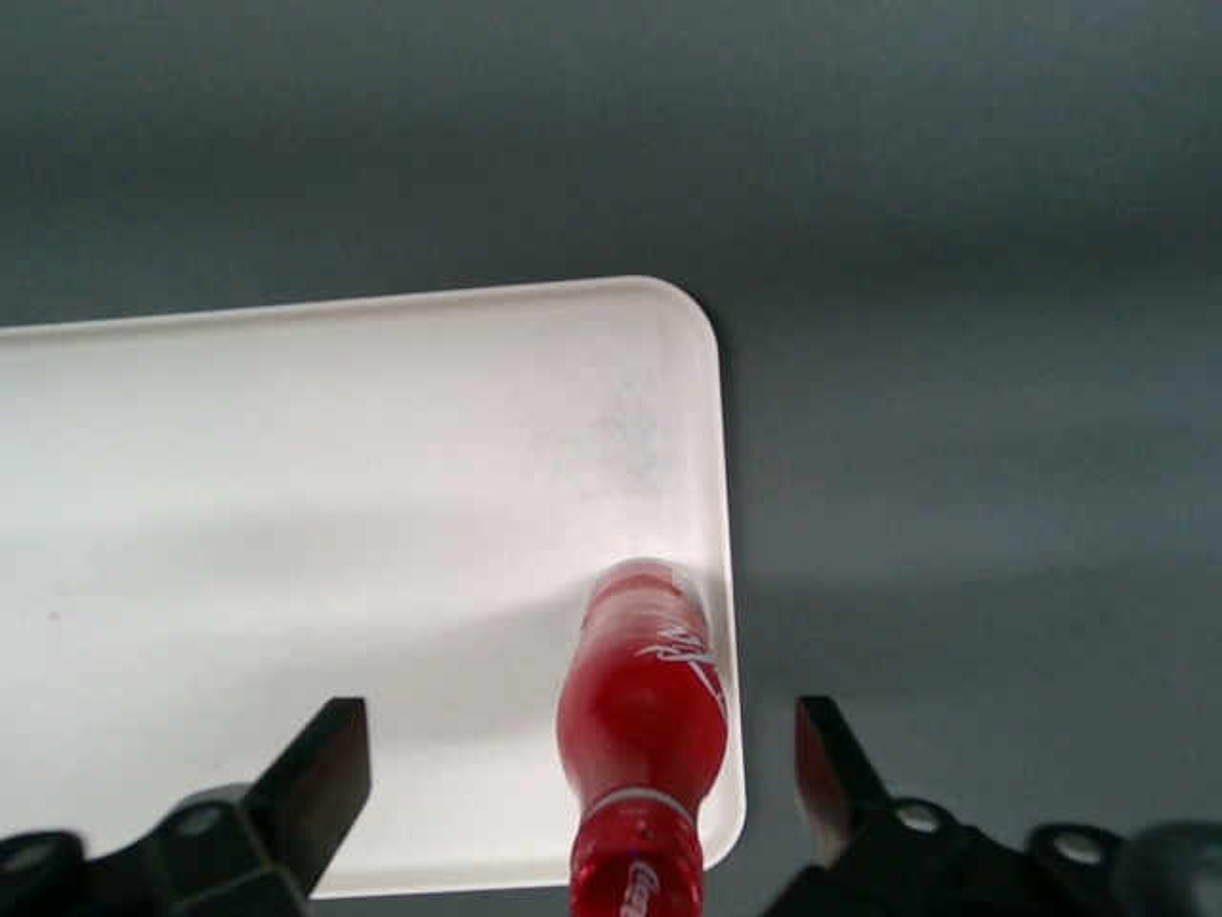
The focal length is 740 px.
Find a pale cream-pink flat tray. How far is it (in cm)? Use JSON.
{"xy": [287, 554], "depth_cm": 32.9}
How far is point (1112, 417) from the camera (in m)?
0.316
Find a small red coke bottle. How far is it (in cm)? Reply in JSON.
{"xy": [644, 738], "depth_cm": 18.9}
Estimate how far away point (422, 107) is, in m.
0.309
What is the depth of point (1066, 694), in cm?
32.9
